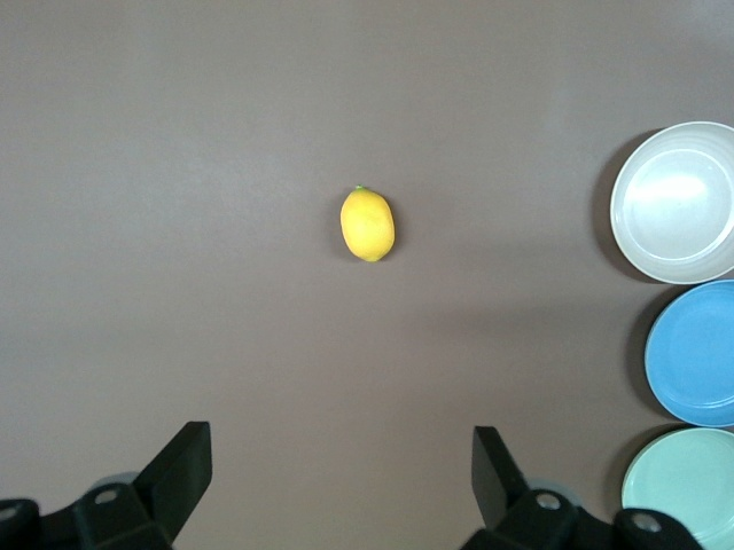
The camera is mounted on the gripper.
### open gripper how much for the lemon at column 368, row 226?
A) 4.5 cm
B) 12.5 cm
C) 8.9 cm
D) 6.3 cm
D

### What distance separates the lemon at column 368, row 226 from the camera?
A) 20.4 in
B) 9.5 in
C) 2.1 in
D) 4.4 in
A

